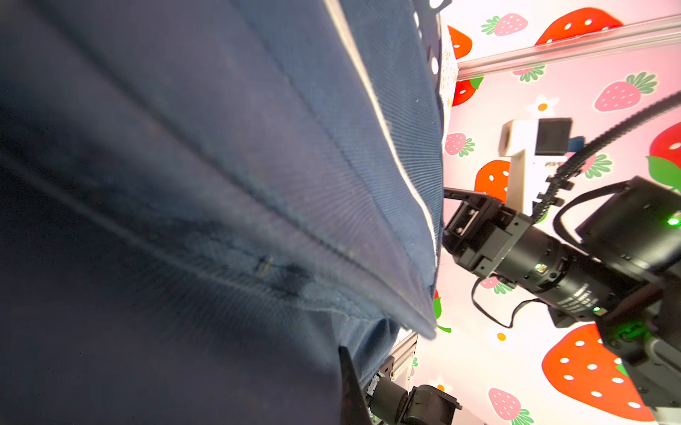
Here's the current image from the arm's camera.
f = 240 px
Q1. Estimate how far point <459, 238> lies from point <475, 182> in the physical scene.
A: 53.9 centimetres B: 36.0 centimetres
A1. A

Q2. Under 50 centimetres from the camera, point <531, 158>?
A: No B: Yes
A2. B

Q3. Along the viewing direction, how far away is point <490, 393>?
A: 98.1 centimetres B: 37.1 centimetres C: 60.4 centimetres D: 22.9 centimetres
A3. C

Q4. Could you check if point <351, 362> is closer to the camera than 6.1 centimetres?
A: No B: Yes
A4. A

Q5. Depth estimate for point <557, 142>, please.
A: 19.2 centimetres B: 38.9 centimetres C: 9.4 centimetres
A5. A

Q6. Judge whether point <578, 63> lies more than 99 centimetres away from the camera.
A: No B: Yes
A6. A

Q7. Of point <475, 182> and point <459, 238>, which sits deeper in the scene?
A: point <459, 238> B: point <475, 182>
A7. B

Q8. Estimate how far point <578, 63> lies from point <531, 158> in the physical scene.
A: 91.8 centimetres B: 63.6 centimetres C: 191.7 centimetres D: 132.7 centimetres
A8. B

